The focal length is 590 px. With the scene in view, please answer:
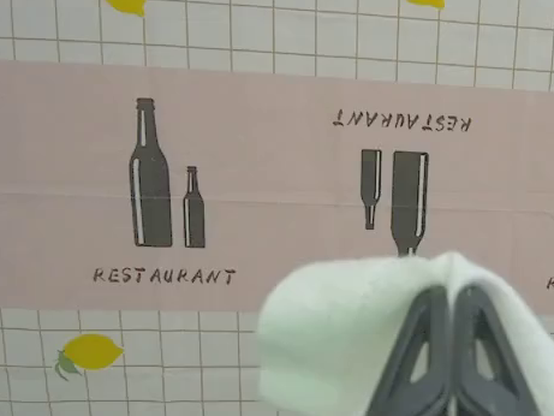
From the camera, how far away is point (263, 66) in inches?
29.17

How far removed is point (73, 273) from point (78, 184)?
0.368 feet

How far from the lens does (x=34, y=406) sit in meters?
0.842

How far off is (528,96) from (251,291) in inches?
17.10

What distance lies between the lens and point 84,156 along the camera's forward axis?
2.560 ft

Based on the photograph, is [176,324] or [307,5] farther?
[176,324]

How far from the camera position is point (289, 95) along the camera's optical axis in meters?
0.743

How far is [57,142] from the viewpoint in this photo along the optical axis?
2.562 feet

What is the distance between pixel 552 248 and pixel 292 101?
1.270ft

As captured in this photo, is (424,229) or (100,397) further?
(100,397)

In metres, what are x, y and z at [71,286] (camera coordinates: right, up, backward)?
(-0.250, -0.100, -0.808)

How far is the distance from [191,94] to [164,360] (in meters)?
0.341

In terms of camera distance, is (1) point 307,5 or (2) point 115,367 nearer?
(1) point 307,5

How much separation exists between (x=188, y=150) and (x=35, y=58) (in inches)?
7.59

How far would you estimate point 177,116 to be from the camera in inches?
29.97

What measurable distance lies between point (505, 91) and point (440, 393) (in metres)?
0.709

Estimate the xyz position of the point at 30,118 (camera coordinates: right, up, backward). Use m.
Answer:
(-0.278, 0.102, -0.780)

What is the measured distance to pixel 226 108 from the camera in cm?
75.3

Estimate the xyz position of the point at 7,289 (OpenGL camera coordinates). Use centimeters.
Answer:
(-32.6, -10.3, -81.8)

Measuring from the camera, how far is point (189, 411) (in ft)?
2.685

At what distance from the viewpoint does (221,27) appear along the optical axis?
2.426ft
